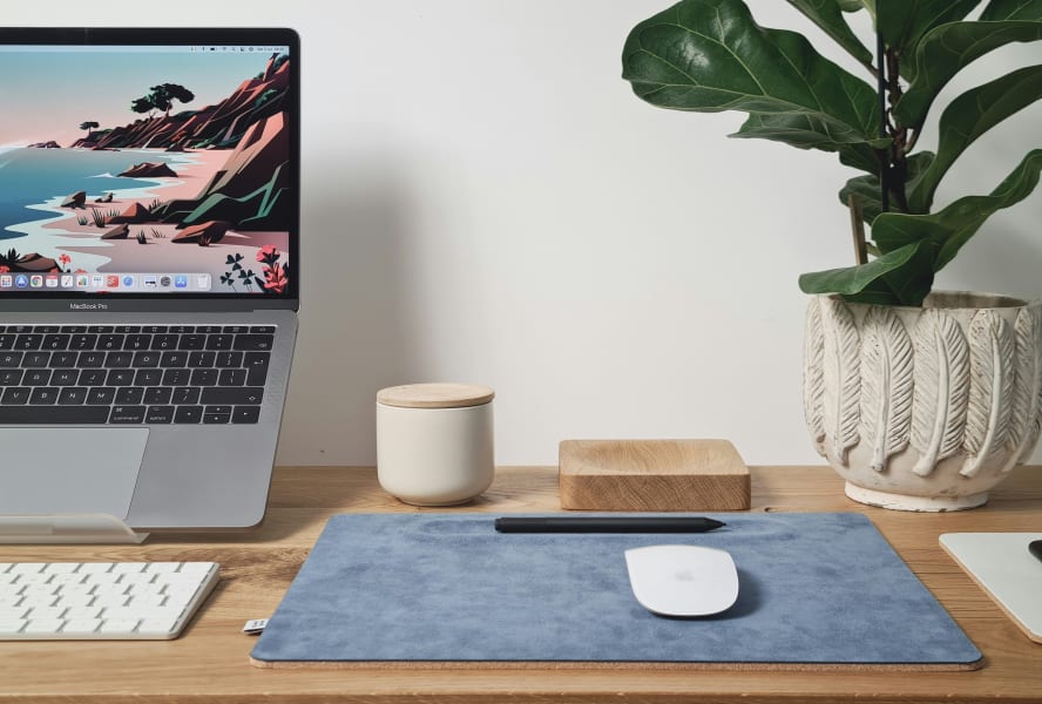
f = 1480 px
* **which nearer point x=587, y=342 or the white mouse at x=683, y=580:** white mouse at x=683, y=580
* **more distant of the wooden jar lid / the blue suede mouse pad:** wooden jar lid
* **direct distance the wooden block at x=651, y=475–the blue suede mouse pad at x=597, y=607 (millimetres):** 169
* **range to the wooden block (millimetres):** 961
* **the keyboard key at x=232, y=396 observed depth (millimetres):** 982
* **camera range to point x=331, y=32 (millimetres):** 1105
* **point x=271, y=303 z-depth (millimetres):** 1022
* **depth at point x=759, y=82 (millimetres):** 937
